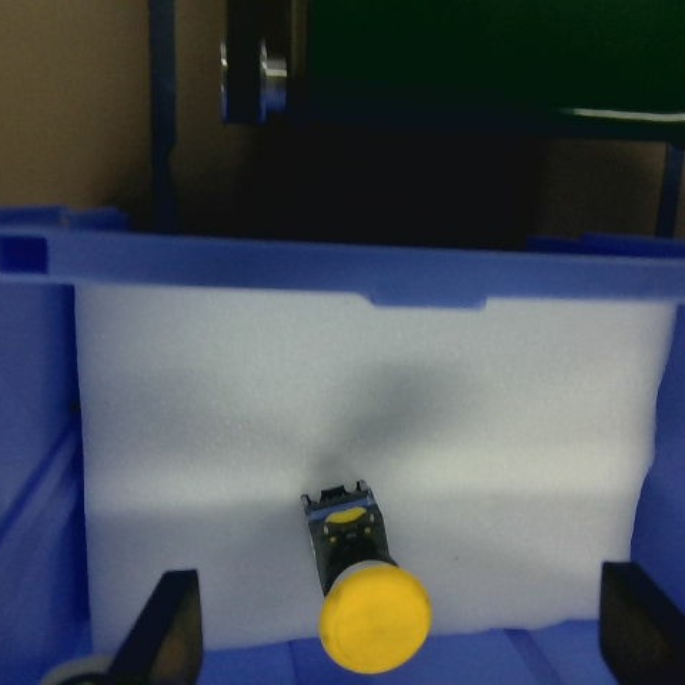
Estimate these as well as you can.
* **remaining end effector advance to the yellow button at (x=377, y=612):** 0.068 m
